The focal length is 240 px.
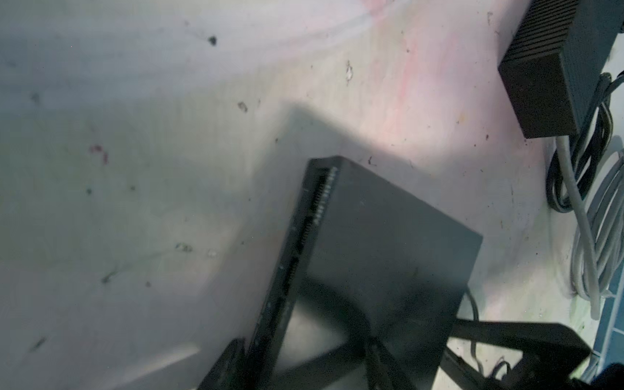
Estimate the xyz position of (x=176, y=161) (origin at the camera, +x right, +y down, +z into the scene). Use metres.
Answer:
(-0.042, -0.010, 0.075)

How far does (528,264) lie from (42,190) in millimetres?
332

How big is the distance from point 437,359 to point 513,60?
0.549ft

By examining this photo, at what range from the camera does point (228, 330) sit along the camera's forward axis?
90 millimetres

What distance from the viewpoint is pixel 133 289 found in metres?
0.07

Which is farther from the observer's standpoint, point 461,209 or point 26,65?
point 461,209

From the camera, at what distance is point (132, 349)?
74 mm

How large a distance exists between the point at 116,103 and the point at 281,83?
0.05 m

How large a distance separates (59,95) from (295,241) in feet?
0.25

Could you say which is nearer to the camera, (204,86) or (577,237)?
(204,86)

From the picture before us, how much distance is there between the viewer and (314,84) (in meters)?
0.10

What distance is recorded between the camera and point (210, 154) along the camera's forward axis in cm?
7.9

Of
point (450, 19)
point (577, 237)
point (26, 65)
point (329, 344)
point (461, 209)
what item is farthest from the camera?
point (577, 237)

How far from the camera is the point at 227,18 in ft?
0.26

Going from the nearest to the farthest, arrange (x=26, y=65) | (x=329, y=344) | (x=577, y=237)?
(x=26, y=65) → (x=329, y=344) → (x=577, y=237)

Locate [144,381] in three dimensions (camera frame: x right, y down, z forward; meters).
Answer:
(-0.056, 0.058, 0.077)

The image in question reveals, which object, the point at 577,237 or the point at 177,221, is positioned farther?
the point at 577,237

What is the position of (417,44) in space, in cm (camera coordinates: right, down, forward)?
(5.0, -6.6, 12.2)

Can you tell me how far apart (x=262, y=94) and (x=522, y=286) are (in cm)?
29.0

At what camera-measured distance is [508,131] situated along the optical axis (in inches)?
7.11

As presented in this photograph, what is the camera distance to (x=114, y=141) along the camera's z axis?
6.6 cm

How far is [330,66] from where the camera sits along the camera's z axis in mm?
99

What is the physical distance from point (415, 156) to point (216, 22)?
4.13 inches
